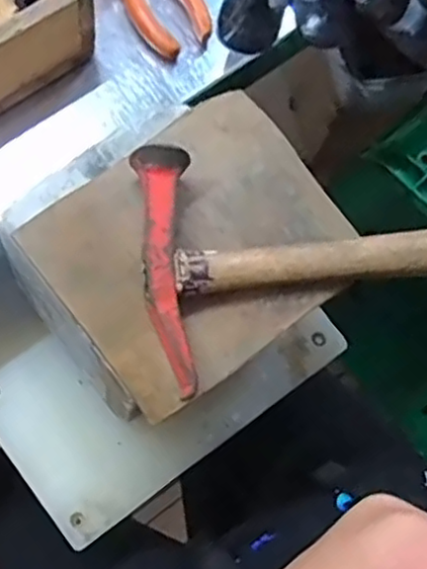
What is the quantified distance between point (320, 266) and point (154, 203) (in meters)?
0.106

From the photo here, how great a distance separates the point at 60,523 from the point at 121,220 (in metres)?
0.244

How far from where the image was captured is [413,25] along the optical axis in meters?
0.537

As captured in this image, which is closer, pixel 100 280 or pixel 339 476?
pixel 100 280

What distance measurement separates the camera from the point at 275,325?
42.0 centimetres

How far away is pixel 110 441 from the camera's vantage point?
52.5 cm

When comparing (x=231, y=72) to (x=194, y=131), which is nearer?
(x=194, y=131)

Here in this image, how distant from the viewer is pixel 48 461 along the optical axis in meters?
0.512

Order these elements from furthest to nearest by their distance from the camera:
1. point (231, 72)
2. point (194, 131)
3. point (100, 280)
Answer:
1. point (231, 72)
2. point (194, 131)
3. point (100, 280)

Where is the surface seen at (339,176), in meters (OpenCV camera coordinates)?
(0.231, -0.198, 1.354)

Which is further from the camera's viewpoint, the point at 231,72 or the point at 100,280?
the point at 231,72

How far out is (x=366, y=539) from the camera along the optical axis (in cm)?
18.6

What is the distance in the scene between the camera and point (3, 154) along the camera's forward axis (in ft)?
1.765

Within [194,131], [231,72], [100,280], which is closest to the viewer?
[100,280]

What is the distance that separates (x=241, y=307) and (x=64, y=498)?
0.723 feet

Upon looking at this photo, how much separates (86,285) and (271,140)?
16.0cm

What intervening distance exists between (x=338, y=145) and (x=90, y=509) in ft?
3.159

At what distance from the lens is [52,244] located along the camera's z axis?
408 millimetres

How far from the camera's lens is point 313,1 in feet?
1.749

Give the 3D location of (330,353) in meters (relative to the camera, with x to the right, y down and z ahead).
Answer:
(0.096, 0.060, 0.581)

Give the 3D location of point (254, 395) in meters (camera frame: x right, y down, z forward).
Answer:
(0.032, 0.093, 0.558)

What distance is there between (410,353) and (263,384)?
0.818m

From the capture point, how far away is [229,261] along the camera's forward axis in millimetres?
403
